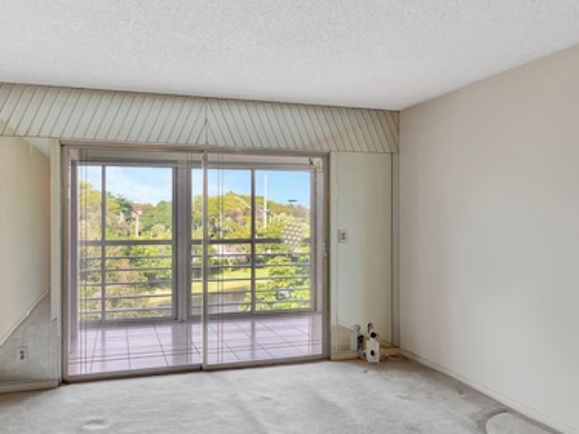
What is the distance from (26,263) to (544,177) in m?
3.97

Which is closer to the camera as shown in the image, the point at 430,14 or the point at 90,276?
the point at 430,14

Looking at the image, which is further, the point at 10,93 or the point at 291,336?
the point at 291,336

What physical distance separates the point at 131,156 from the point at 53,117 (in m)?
0.70

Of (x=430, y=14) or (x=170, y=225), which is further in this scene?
(x=170, y=225)

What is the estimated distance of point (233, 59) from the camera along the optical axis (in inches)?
125

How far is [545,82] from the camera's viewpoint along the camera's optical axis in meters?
3.31

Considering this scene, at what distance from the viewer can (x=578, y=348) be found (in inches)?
121

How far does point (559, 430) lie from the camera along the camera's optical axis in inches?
125

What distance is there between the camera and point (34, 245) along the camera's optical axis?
3713 millimetres

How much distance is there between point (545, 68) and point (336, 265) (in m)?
2.37

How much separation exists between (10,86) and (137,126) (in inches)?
41.0

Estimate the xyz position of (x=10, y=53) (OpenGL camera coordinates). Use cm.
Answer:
(-184, 108, -294)

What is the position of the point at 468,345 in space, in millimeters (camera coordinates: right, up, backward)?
(1467, -1067, -3992)

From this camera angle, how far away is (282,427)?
3115 mm

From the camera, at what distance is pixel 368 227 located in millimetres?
4821

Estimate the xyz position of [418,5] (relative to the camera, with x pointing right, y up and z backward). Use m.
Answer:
(0.64, 1.07, -2.46)

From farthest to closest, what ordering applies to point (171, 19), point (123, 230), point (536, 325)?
point (123, 230) > point (536, 325) > point (171, 19)

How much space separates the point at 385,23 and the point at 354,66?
75cm

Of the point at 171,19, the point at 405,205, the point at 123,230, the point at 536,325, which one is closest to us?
the point at 171,19

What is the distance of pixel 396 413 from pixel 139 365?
223cm

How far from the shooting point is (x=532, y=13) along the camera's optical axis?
8.51ft

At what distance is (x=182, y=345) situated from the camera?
14.0ft
